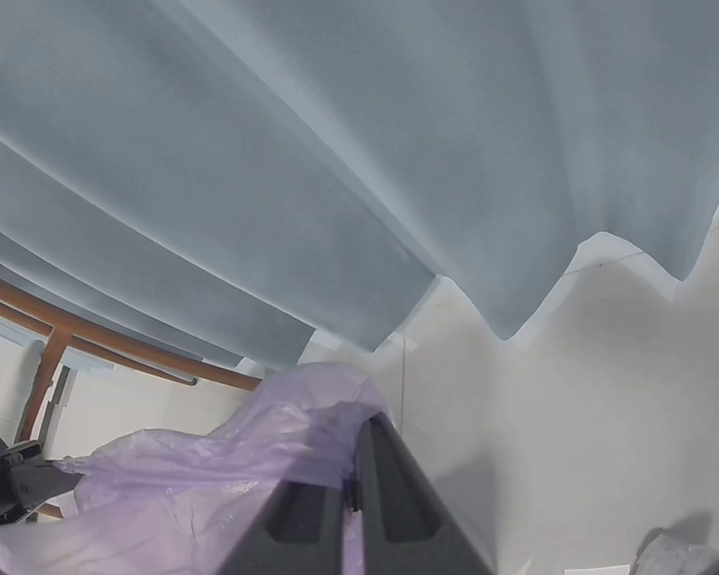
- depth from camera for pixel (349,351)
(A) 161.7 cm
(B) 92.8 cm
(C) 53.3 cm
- (C) 53.3 cm
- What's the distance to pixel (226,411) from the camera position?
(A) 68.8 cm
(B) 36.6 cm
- (A) 68.8 cm
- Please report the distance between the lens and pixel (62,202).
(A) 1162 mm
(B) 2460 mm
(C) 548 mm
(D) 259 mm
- (D) 259 mm
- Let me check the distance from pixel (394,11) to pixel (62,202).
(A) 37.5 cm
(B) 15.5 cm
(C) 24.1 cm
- (A) 37.5 cm
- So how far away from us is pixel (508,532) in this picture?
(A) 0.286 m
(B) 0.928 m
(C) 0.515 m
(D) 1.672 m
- (A) 0.286 m
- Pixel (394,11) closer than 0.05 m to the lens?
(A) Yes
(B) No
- (B) No
